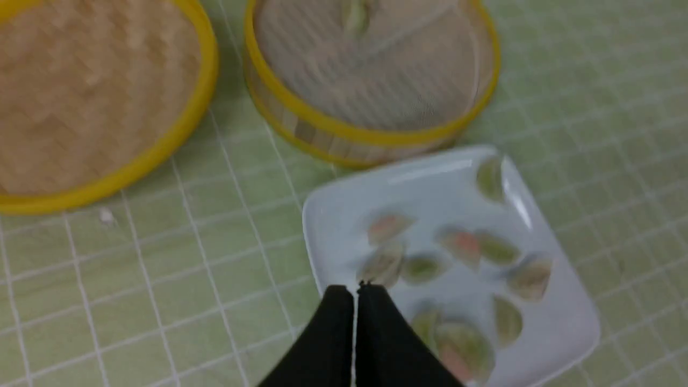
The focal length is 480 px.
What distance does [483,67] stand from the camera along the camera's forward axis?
480 mm

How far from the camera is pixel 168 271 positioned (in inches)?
15.75

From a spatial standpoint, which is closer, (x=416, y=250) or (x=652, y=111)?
(x=416, y=250)

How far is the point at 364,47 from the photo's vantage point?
1.612 feet

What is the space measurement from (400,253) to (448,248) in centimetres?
5.0

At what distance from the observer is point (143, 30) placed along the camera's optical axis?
0.429 meters

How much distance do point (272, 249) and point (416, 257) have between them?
0.421 ft

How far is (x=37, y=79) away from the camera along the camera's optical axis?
42.6 cm

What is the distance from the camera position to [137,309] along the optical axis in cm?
38.5

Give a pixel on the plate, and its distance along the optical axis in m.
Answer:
(564, 322), 0.449 m

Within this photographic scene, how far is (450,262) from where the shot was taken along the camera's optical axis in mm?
448

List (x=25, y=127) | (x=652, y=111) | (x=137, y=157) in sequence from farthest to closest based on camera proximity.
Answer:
1. (x=652, y=111)
2. (x=25, y=127)
3. (x=137, y=157)

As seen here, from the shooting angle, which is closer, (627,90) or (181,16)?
(181,16)

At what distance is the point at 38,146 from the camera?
39.6 centimetres

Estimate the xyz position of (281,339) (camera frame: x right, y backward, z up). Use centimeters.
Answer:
(-5.2, -39.8, -11.5)

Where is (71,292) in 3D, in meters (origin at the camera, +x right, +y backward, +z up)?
(-0.214, -0.380, -0.072)

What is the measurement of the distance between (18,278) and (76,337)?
66mm

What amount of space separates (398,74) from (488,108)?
117 mm
